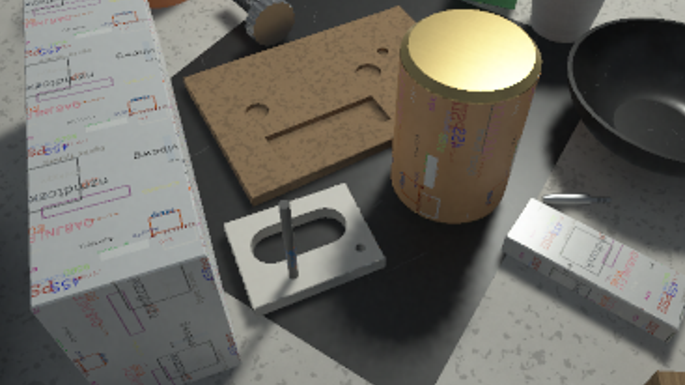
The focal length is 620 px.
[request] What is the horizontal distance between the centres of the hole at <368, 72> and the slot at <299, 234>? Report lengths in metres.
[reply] 0.149
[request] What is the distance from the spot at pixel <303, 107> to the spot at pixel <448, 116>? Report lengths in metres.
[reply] 0.150
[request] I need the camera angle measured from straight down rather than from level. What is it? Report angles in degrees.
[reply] 38
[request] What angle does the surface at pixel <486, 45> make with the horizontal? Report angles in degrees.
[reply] 0
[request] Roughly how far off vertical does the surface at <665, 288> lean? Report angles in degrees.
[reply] 90
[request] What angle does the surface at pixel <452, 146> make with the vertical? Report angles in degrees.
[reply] 0
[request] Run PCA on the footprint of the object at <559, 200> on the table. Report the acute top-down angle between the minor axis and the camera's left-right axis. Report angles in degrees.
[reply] 87
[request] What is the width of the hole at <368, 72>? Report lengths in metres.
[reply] 0.019
